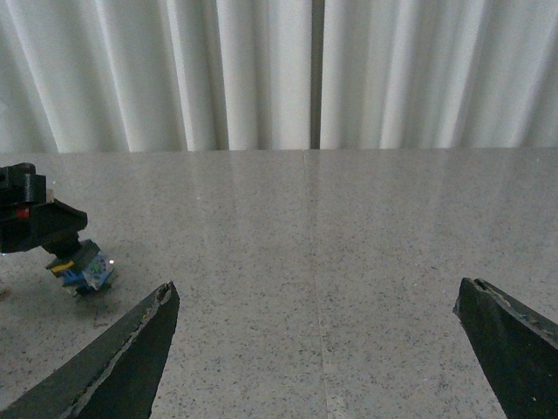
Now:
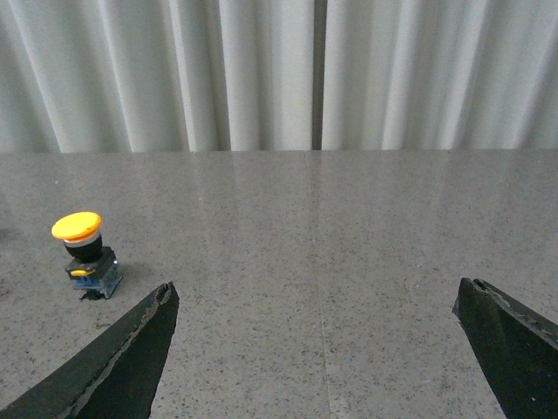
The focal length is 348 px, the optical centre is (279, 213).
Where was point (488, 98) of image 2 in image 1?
[487, 96]
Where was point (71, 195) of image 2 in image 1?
[69, 194]
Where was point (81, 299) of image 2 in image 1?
[78, 299]
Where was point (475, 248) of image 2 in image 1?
[473, 246]
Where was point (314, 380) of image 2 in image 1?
[311, 379]
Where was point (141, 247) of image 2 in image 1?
[139, 246]
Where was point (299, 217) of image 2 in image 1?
[297, 216]
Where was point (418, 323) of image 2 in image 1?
[415, 322]
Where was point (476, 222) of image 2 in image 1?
[474, 220]
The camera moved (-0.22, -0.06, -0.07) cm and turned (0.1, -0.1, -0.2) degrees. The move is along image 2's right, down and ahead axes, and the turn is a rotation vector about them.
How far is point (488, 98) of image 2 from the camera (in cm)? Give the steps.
In image 1: (487, 96)
Lens distortion: small
With the camera's turn undone = (487, 96) rotated by (-0.1, 0.1, 0.2) degrees = (488, 97)
Parallax in y = 97 - 98 = -1 px, too small to triangulate
Depth: about 64.2 cm
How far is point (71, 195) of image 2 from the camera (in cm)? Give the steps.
In image 1: (69, 194)
Lens distortion: small
With the camera's turn undone = (69, 194) rotated by (-0.1, 0.1, 0.2) degrees = (70, 194)
Parallax in x = 70 - 71 = -1 px, too small to triangulate
Depth: about 51.6 cm
